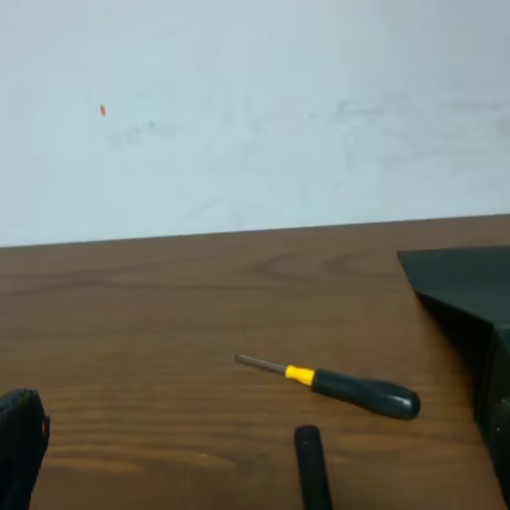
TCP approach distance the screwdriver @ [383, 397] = 17.3 cm
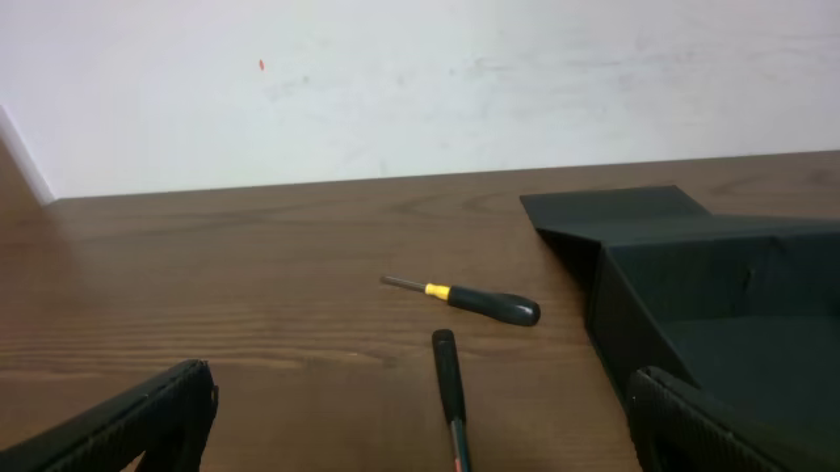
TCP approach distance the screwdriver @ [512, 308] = 21.3 cm
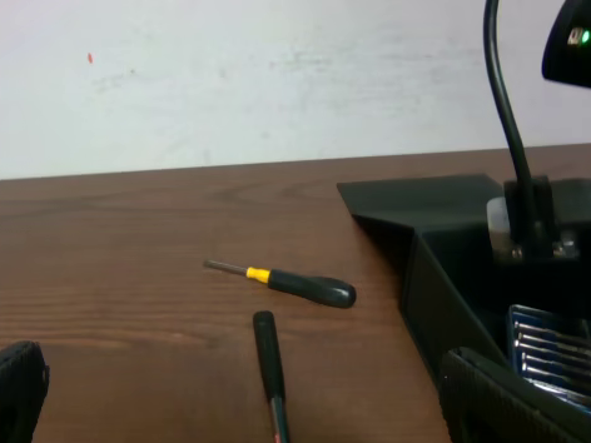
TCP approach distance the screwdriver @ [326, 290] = 21.4 cm
